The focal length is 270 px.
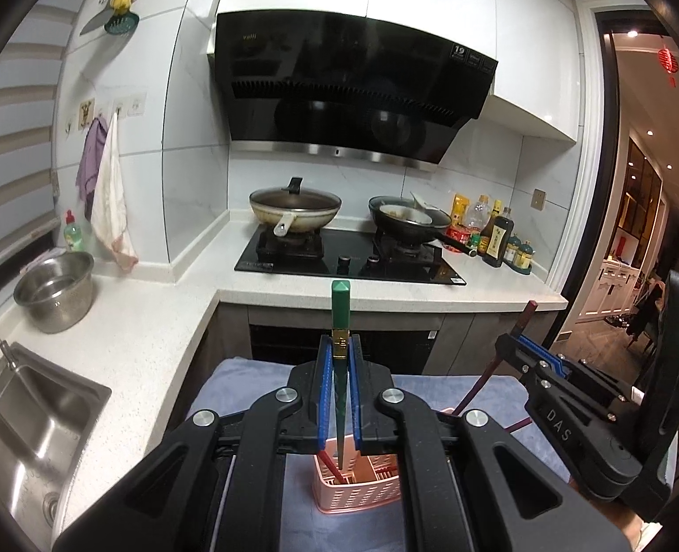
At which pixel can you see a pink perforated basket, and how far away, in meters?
(361, 499), 0.259 meters

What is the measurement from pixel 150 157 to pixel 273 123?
1.760ft

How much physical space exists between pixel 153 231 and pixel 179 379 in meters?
0.40

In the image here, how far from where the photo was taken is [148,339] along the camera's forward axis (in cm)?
45.4

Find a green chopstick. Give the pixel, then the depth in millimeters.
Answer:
(340, 307), 103 millimeters

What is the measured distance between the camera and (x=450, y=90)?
0.68 meters

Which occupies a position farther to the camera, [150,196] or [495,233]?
[495,233]

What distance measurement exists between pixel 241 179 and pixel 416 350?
1003 millimetres

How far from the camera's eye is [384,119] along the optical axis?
898 mm

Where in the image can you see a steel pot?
(55, 290)

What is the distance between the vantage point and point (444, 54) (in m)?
0.58

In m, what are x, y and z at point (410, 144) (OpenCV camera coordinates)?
(0.292, -0.535, 0.988)

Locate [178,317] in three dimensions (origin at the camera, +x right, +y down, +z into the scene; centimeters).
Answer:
(-36.8, 9.7, 53.7)

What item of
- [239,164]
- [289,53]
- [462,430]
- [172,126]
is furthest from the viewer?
[239,164]

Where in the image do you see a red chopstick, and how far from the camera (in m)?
[328, 464], 0.253 m

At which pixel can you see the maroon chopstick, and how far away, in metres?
(523,321), 0.169 metres

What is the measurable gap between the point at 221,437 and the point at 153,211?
698 millimetres

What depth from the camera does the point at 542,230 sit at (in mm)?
1017

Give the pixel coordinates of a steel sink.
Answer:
[31, 427]

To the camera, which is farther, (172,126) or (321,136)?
(321,136)

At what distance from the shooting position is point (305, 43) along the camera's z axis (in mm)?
568

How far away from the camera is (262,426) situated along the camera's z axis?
0.07 m

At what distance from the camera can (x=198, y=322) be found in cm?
54.0
